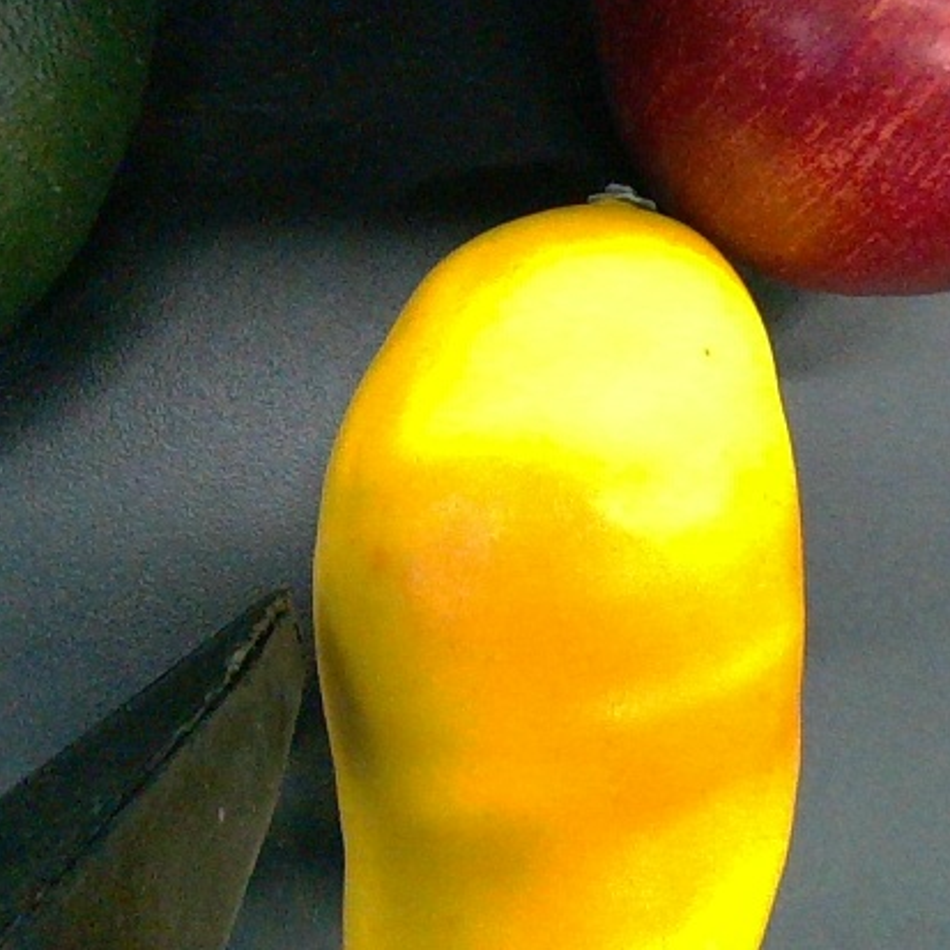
Q: If a laser pointer's dot moved from the smooth bright-yellow oval mango at (562,583) to the red apple at (932,51) on a screen displaying this picture, would it travel right or left?
A: right
Q: Pushed sideways the long way to the frame's border, which border does the red apple at (932,51) hit, right or left?
A: left
Q: If fog creeps into the image from the bottom edge, which of the smooth bright-yellow oval mango at (562,583) or the red apple at (932,51) is swallowed first?
A: the smooth bright-yellow oval mango
